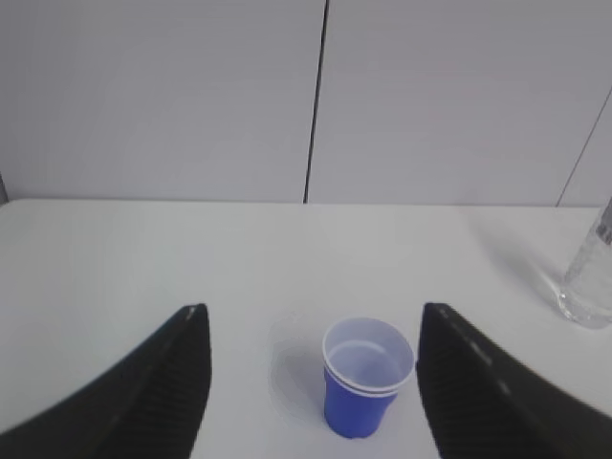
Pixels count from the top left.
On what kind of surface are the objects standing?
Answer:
A flat white surface
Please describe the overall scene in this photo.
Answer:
A blue, cup-like object with a pale interior stands on a white surface between two dark gripper fingers. A clear, glass-like object is partly visible at the right edge. Plain grey panels form the background.
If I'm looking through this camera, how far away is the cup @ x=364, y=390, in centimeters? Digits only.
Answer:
33.7
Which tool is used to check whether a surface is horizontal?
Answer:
A spirit level
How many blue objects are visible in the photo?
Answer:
One
